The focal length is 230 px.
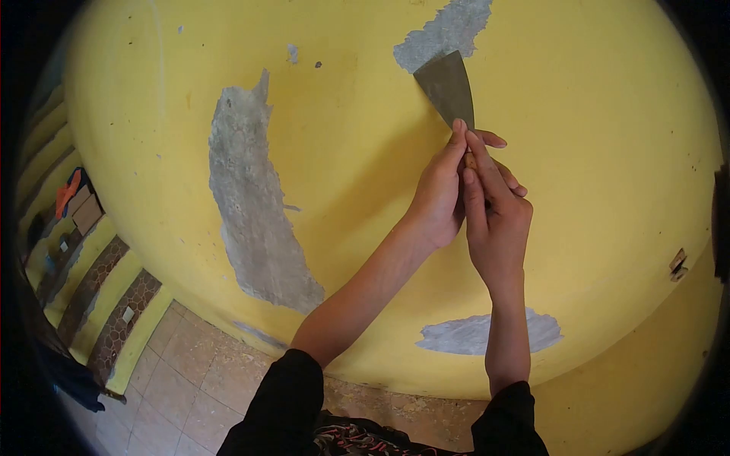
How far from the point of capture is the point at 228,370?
1.085m

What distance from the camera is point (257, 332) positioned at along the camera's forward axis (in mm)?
950

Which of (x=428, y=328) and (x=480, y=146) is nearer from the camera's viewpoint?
(x=480, y=146)

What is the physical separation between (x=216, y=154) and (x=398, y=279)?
38.5 cm

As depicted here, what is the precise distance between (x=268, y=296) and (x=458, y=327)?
557 mm

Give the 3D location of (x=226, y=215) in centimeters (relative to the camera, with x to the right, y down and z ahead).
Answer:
(-32.6, -2.0, 44.4)

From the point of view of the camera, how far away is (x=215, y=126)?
1.009 ft

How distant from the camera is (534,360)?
26.57 inches

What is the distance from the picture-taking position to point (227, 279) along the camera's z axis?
67.0 cm

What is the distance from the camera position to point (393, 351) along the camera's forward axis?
2.379 feet

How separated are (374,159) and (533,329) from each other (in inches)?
25.09

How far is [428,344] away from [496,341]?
1.431ft

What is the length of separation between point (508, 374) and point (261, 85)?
57.2 cm

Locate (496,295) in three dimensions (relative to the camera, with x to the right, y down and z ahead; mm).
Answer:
(133, 77, 219)

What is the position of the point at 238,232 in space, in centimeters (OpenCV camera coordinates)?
(-31.3, 1.9, 47.8)

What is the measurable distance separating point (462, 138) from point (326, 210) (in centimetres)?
24.5

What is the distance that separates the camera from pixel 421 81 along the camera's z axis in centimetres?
22.1

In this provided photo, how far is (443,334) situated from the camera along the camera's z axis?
1.923 feet

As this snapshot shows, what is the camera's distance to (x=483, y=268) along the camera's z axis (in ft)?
0.706
